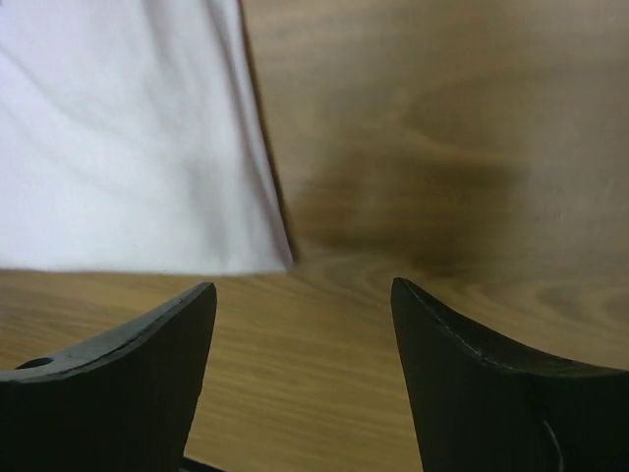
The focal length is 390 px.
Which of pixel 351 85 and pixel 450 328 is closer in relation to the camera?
pixel 450 328

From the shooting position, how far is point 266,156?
0.525 feet

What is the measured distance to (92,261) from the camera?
0.228 metres

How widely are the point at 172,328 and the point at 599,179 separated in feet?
0.450

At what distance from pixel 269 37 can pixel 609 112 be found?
0.113 meters

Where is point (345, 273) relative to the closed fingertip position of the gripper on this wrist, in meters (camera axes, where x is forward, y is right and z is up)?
(0.024, 0.018, 0.004)

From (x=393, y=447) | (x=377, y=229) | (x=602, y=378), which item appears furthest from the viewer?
(x=393, y=447)

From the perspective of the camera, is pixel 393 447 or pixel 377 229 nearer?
pixel 377 229

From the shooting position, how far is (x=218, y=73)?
151mm

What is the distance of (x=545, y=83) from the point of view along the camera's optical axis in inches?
4.58

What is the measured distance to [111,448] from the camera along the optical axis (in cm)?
7.5

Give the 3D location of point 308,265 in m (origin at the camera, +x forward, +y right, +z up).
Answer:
(0.178, -0.004, -0.012)

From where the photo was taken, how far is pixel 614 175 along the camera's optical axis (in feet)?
0.394

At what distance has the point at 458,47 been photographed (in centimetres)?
12.0

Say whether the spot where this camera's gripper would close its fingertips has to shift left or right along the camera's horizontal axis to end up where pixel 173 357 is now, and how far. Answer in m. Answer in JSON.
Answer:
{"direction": "left", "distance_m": 0.034}

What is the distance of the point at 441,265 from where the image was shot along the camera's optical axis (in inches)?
6.09

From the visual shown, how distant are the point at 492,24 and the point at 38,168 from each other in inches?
8.74

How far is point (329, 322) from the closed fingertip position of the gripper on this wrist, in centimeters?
4.6

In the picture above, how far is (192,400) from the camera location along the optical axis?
0.121m

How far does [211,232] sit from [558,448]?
157mm

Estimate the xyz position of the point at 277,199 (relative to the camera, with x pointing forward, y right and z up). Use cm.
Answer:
(16.8, -1.7, 1.7)

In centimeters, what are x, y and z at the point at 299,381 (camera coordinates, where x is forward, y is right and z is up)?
(21.5, -1.0, -7.9)

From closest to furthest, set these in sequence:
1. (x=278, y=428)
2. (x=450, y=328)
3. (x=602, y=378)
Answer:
(x=602, y=378)
(x=450, y=328)
(x=278, y=428)

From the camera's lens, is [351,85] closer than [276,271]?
Yes

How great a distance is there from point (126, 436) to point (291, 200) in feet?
0.353

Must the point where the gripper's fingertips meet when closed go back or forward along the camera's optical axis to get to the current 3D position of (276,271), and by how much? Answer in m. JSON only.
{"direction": "forward", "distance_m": 0.036}

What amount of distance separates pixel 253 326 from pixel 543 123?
0.528ft
